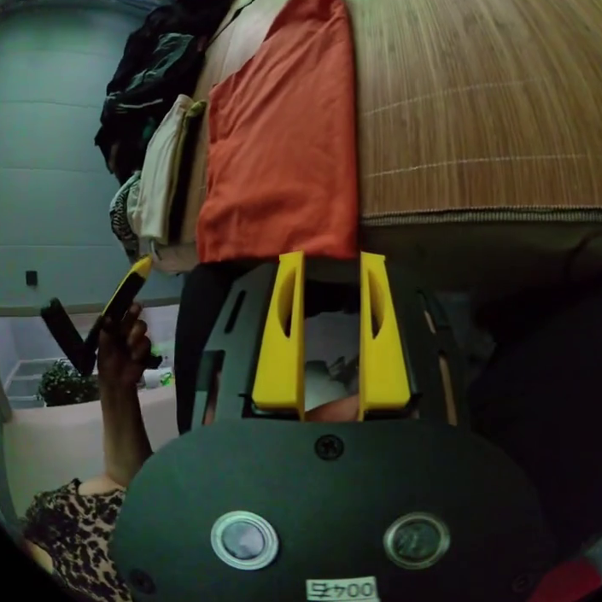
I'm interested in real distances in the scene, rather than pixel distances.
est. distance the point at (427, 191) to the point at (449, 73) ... 6 in
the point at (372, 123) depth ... 8 in
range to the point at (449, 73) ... 5 in
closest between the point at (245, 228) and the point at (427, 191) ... The point at (427, 191)
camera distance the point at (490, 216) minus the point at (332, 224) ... -4 in
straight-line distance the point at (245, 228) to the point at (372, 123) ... 10 in
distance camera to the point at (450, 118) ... 6 in
